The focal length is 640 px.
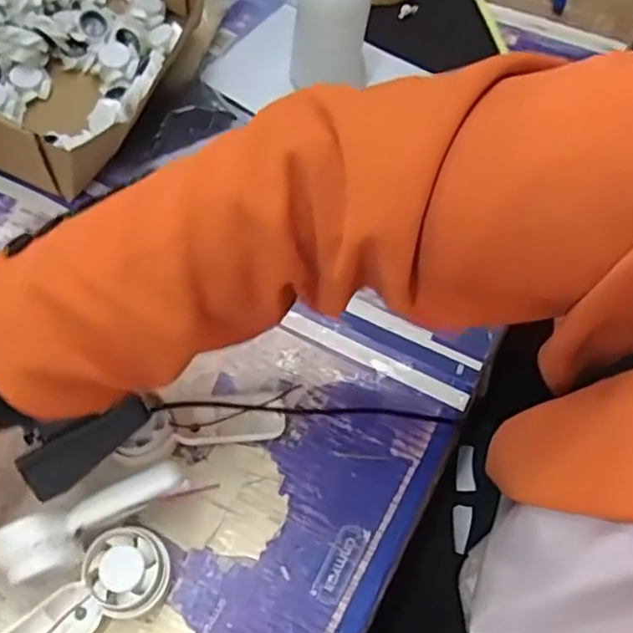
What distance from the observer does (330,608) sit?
0.347 m

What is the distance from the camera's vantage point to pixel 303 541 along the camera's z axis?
1.192ft

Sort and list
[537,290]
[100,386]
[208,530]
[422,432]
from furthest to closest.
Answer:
1. [422,432]
2. [208,530]
3. [100,386]
4. [537,290]

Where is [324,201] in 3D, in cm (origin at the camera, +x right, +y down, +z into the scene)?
(0.2, -4.4, 25.5)

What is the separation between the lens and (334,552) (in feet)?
1.184

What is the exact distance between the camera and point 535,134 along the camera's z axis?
0.226m

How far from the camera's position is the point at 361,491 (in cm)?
38.1

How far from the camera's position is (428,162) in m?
0.242

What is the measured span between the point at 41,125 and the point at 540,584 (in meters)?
0.471

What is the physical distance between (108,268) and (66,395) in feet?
0.215

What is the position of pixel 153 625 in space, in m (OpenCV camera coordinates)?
(-0.091, 0.172, 0.336)

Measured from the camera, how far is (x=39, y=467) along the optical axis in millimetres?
303

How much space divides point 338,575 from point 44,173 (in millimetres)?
336

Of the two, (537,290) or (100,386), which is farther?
(100,386)

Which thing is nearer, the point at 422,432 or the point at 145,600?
the point at 145,600

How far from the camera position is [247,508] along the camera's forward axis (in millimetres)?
371

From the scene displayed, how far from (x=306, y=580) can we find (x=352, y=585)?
1.02 inches

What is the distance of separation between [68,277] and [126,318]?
0.030 m

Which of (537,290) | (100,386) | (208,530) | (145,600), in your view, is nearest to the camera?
(537,290)

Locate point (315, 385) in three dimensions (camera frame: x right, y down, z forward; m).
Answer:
(-0.002, 0.047, 0.421)

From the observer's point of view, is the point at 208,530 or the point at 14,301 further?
the point at 208,530

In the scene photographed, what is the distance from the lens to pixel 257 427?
383mm

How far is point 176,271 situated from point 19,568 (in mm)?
181
